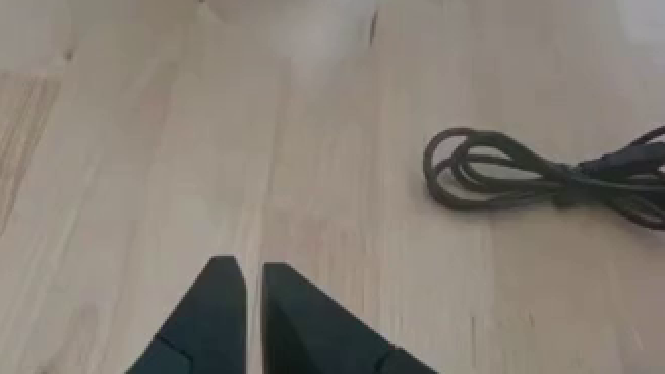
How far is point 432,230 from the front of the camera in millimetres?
280

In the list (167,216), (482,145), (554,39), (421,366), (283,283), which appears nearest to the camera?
(421,366)

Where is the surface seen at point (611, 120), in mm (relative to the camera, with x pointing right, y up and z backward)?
(133, 32, -353)

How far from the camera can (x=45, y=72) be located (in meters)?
0.271

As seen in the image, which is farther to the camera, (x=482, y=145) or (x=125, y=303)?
(x=482, y=145)

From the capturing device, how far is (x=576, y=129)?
0.342m

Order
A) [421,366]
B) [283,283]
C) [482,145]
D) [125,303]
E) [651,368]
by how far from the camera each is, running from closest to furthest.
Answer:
[421,366] → [283,283] → [125,303] → [651,368] → [482,145]

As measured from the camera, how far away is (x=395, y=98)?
1.051 feet

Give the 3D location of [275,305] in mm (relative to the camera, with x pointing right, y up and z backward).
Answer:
(-8, -16, -88)

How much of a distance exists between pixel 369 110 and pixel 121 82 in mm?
112

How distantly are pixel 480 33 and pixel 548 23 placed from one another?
4.5 centimetres

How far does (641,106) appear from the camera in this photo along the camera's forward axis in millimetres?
366

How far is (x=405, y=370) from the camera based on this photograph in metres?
0.073

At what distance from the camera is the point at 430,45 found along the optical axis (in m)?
0.349

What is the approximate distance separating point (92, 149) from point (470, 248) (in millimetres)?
157

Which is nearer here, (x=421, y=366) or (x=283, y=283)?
(x=421, y=366)

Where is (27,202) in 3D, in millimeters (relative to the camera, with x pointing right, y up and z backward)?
(-114, -6, -233)

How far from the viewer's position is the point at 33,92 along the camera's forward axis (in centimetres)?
26.4

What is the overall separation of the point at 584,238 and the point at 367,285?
104 millimetres

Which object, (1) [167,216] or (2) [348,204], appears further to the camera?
(2) [348,204]

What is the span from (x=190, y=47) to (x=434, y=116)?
117mm

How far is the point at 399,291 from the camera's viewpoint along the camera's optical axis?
0.258m

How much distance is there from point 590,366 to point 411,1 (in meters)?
0.202
